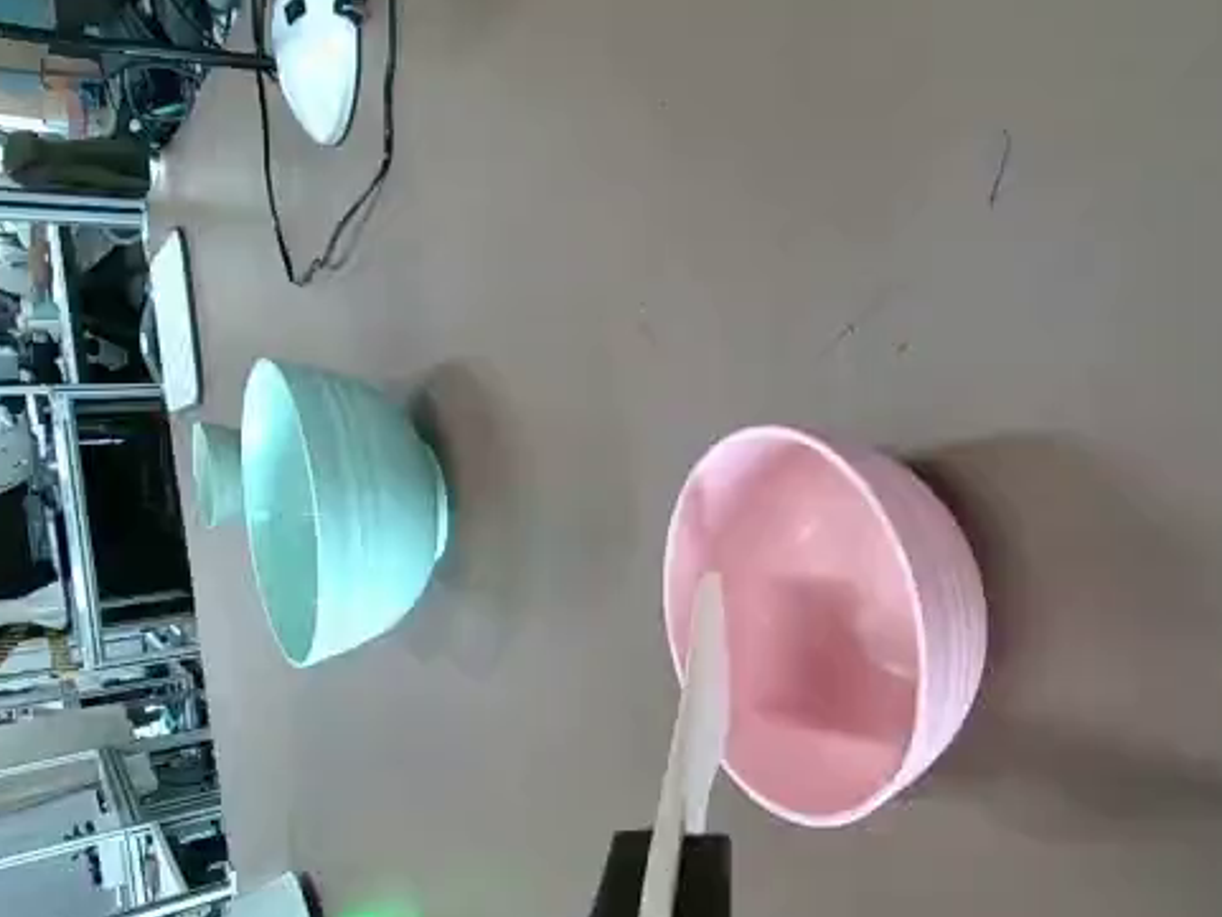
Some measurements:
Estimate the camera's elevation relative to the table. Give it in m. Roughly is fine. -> 0.24
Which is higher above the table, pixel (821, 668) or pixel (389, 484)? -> pixel (389, 484)
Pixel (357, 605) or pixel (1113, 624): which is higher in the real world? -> pixel (357, 605)
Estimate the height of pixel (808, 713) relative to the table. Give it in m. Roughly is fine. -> 0.03
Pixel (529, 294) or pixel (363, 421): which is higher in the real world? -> pixel (363, 421)
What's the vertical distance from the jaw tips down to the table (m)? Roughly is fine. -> 0.16
